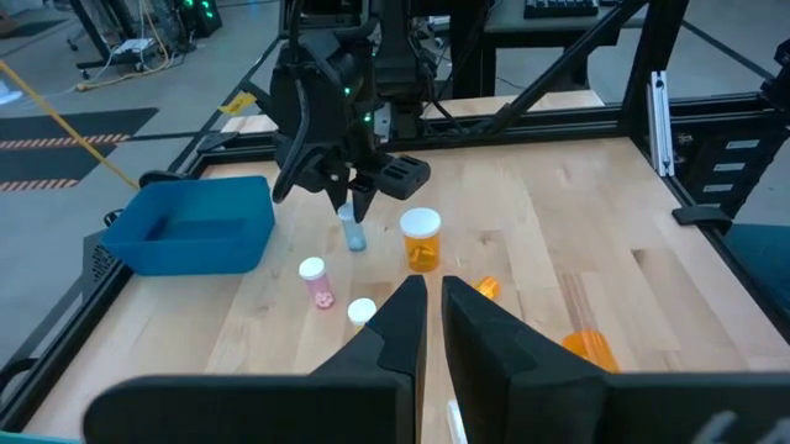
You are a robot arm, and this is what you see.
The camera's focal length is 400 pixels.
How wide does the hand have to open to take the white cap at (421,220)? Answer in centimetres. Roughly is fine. 5
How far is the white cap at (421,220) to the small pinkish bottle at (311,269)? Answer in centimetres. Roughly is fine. 13
